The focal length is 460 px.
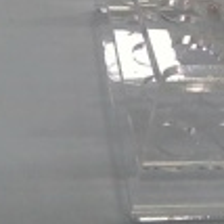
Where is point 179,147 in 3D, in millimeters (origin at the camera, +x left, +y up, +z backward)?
(-24, -13, -166)

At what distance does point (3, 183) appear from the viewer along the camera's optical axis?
18.6 cm

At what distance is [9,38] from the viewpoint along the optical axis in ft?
0.855

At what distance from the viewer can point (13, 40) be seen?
260 mm

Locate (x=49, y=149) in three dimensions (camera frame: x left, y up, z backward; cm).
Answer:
(2.8, -1.7, -20.3)

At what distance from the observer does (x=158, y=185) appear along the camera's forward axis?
181 millimetres

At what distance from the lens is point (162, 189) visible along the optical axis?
0.182 meters

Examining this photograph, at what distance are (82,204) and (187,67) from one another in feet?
0.242

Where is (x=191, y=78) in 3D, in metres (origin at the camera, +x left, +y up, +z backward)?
(-0.024, 0.010, -0.138)

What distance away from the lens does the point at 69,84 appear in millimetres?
237

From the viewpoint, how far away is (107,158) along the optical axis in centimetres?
20.3

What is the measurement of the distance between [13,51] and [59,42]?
0.090 ft

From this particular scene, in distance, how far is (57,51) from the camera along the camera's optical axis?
256 millimetres

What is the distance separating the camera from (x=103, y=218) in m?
0.179

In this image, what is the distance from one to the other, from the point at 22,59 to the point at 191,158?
0.122m
